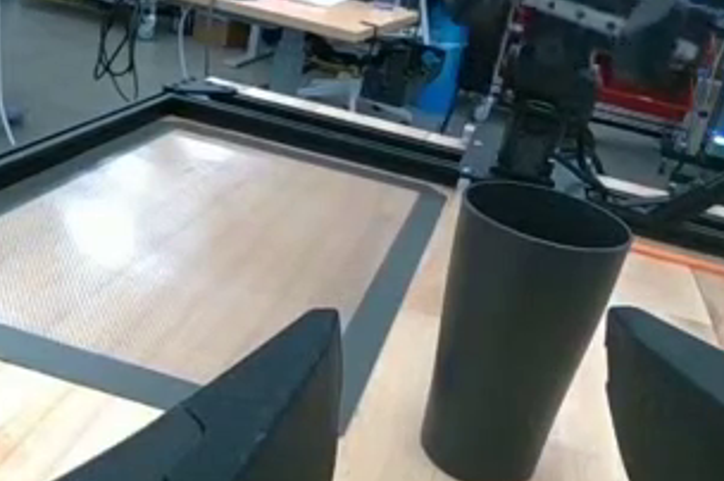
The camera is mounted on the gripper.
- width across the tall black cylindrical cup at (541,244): 6.4 centimetres
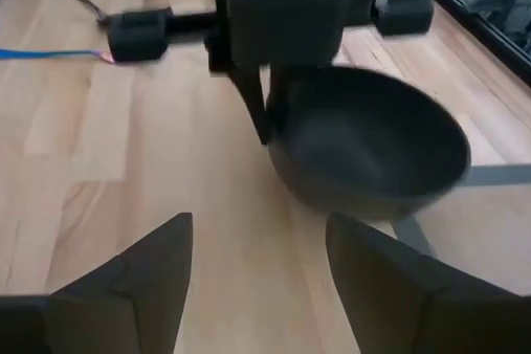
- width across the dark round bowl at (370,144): 14.7 centimetres
